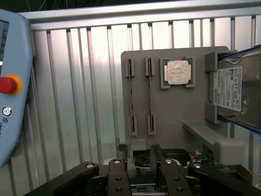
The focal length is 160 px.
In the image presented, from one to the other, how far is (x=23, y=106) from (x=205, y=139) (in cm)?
31.5

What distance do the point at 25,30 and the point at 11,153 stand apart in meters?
0.257

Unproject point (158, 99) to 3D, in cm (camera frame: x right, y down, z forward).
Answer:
(5.7, 0.0, 31.7)

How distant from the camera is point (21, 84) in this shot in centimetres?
28.6

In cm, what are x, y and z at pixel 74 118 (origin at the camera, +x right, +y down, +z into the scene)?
(-11.6, 3.9, 33.2)

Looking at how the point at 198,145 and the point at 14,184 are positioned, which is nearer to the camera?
the point at 198,145

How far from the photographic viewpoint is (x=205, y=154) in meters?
0.297

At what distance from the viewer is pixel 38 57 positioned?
0.320m

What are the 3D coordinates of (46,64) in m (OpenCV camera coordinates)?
(-0.167, -0.072, 0.321)

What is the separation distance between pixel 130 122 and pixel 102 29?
0.623 ft

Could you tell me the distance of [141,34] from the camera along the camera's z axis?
31.3cm

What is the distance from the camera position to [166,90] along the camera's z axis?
0.315m

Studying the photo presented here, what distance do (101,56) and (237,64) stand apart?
23.1cm

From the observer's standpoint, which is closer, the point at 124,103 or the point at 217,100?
the point at 217,100

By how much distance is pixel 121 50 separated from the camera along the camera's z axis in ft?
1.038

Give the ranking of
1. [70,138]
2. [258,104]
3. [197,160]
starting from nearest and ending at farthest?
[258,104], [197,160], [70,138]

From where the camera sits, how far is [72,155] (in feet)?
1.117

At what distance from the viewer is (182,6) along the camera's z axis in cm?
30.6

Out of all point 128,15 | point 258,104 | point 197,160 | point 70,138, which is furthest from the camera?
point 70,138

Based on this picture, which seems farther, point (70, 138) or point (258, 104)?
point (70, 138)

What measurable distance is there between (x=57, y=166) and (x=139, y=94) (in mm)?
235

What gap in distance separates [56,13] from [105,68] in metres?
0.139

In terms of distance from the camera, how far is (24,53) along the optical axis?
282mm
